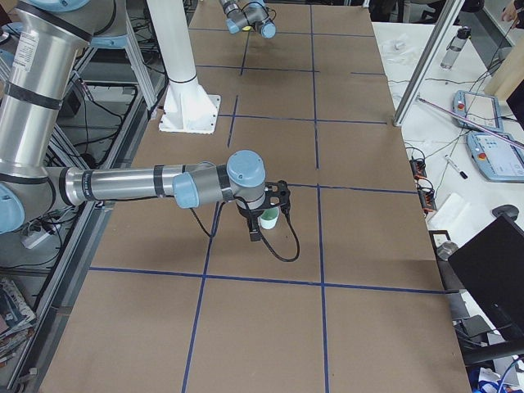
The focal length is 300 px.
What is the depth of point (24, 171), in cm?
56.8
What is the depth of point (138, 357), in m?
0.886
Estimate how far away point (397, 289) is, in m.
0.999
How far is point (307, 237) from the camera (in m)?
1.109
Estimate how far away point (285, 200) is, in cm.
74.5
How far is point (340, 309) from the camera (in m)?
0.960
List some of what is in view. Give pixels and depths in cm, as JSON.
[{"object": "aluminium frame post", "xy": [450, 14], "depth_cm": 101.6}, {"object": "long reacher grabber stick", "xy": [494, 132], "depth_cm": 151.9}, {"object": "white pedestal column with base", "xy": [189, 108], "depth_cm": 138.3}, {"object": "clear water bottle", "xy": [455, 46], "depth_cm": 182.0}, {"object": "black monitor", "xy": [490, 264], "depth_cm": 82.4}]
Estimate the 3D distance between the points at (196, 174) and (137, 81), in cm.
91.7
